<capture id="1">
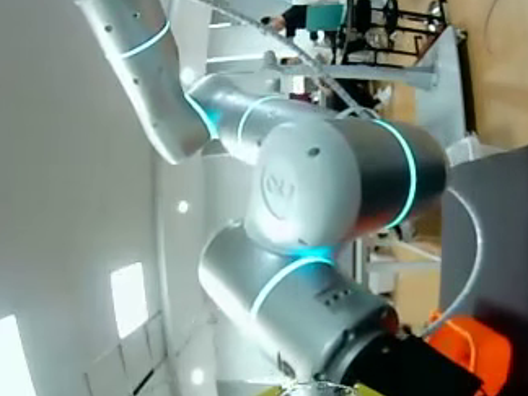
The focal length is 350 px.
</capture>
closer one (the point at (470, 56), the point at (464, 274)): The point at (464, 274)
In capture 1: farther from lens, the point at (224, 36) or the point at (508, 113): The point at (224, 36)
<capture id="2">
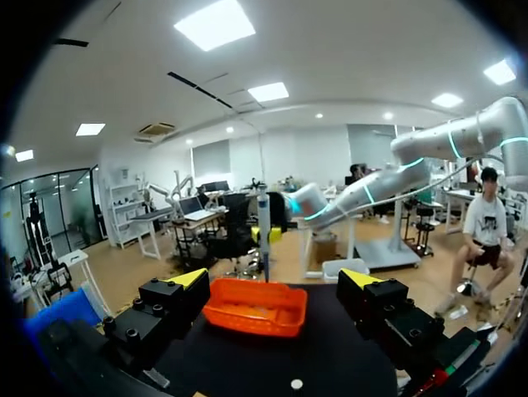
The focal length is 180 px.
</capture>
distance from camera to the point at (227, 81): 2.17 m
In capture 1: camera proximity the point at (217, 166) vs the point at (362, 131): The point at (362, 131)
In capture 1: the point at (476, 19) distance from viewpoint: 1.58 m
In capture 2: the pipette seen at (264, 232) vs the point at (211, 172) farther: The point at (211, 172)
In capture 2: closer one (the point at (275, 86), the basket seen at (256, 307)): The basket seen at (256, 307)
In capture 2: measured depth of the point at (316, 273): 1.78 m
